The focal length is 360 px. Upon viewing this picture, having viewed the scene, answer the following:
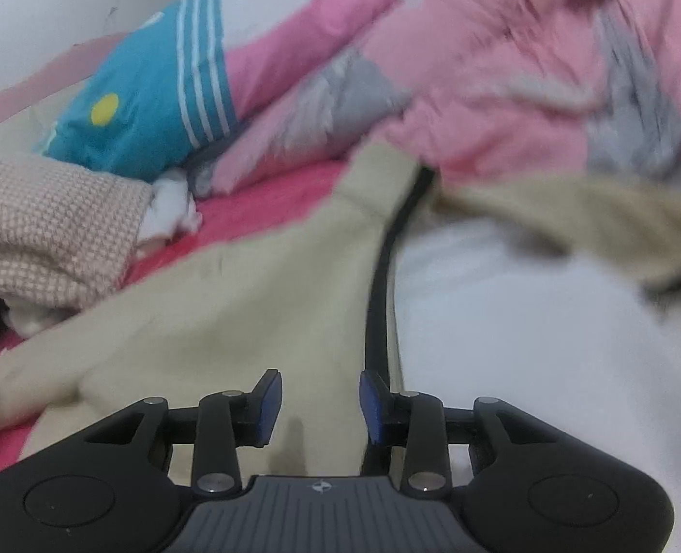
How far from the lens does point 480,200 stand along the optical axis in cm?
19.6

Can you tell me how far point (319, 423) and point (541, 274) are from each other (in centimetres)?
11.6

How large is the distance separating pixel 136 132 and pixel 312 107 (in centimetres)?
24.9

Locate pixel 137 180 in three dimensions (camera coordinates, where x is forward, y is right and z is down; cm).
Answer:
(44.7, -28.7, -14.2)

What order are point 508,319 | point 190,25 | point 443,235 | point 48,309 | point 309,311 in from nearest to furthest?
point 508,319
point 309,311
point 443,235
point 48,309
point 190,25

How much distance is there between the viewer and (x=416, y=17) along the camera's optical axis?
334mm

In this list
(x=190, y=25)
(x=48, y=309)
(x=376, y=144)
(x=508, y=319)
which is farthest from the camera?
(x=190, y=25)

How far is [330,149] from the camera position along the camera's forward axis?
391 millimetres

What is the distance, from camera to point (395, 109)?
339 millimetres

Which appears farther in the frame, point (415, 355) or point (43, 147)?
point (43, 147)

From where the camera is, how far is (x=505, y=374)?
12.4 centimetres

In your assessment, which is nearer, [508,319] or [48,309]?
[508,319]

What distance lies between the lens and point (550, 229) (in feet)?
0.53

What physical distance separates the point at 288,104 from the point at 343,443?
14.77 inches

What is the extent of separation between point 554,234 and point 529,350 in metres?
0.07

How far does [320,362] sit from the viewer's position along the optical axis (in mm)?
152

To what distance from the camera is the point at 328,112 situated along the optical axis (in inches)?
14.87

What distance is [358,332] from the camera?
0.15 meters

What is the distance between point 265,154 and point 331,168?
0.09 meters

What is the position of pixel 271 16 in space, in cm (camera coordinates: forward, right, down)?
(39.2, -8.8, -35.5)

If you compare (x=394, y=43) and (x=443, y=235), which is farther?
(x=394, y=43)

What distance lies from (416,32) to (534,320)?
35.9 cm

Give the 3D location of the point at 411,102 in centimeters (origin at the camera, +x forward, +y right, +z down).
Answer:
(32.3, 7.1, -17.2)
